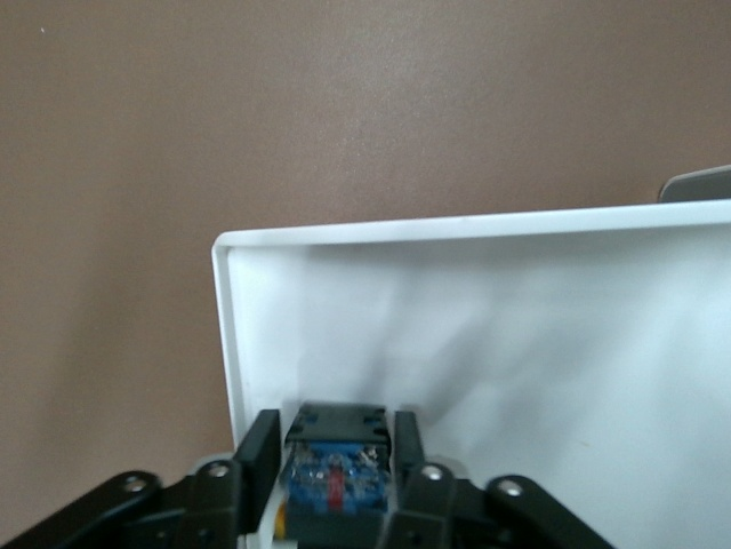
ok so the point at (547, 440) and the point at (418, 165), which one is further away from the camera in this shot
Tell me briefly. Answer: That would be the point at (418, 165).
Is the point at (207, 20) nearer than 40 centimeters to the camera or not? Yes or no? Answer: yes
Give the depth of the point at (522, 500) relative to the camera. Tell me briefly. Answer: I'd say 10.3 centimeters.
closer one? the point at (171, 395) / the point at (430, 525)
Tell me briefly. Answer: I'd say the point at (430, 525).
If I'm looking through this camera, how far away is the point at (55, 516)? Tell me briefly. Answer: The point at (55, 516) sits about 10.0 centimeters away.
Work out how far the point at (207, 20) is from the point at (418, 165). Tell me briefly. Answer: That's roughly 13.3 centimeters.
